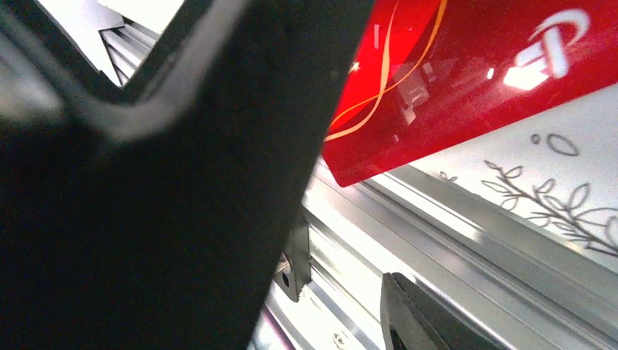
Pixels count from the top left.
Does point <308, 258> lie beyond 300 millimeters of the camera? no
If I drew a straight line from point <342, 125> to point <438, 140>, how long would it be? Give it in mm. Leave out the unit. 33
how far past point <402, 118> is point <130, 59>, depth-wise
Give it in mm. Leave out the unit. 252
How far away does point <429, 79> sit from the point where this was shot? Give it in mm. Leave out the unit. 69
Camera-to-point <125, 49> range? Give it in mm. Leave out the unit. 341
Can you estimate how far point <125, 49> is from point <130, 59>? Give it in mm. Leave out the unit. 19
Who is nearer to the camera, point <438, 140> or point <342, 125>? point <438, 140>
